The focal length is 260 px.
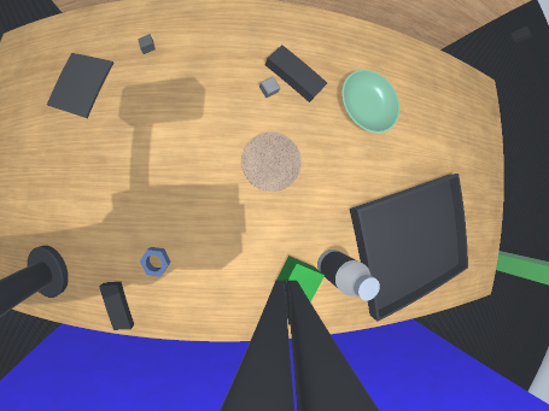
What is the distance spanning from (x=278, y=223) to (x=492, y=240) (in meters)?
0.565

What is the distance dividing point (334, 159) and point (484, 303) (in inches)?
73.13

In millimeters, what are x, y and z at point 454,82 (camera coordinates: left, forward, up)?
(-410, 445, 283)

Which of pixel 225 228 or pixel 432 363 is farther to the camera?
pixel 432 363

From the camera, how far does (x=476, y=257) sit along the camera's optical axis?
480mm

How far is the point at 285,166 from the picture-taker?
0.382 m

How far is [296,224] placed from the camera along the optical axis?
15.51 inches

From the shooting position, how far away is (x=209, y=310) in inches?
14.83

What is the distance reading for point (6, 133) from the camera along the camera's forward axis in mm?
288

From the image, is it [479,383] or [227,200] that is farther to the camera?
[479,383]

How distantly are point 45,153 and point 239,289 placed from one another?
1.334ft

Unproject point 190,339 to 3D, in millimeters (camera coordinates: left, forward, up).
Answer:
(140, 373, -221)

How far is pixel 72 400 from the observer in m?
0.329

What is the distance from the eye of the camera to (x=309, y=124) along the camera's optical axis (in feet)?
1.278

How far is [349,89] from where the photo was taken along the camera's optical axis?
38.9 centimetres

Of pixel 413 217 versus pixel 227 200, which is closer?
pixel 227 200

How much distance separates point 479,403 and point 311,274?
563 millimetres
